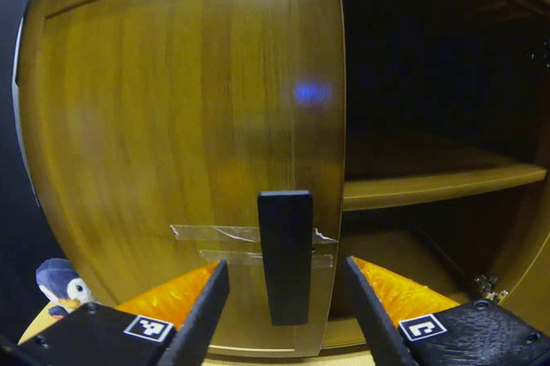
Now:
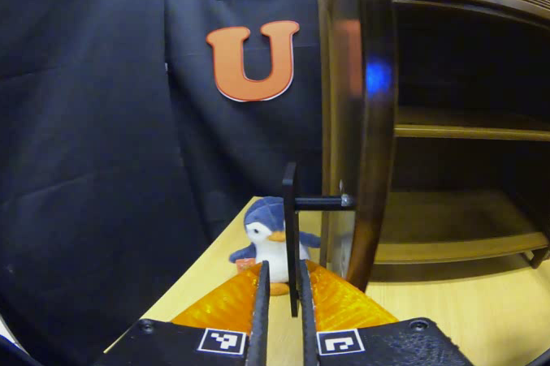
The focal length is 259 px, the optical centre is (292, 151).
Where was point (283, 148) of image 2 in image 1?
hidden
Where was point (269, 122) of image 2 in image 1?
hidden
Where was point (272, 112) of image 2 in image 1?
hidden
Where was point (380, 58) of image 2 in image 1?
moved
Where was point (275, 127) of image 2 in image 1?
hidden
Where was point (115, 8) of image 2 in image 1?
out of view
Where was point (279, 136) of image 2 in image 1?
hidden
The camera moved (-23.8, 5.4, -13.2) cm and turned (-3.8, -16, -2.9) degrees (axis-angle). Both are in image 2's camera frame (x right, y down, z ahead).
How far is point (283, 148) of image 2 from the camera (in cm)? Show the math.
In image 1: hidden, so can't triangulate
Depth ~ 82.5 cm
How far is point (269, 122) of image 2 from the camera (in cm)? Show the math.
In image 1: hidden, so can't triangulate
Depth ~ 79.8 cm
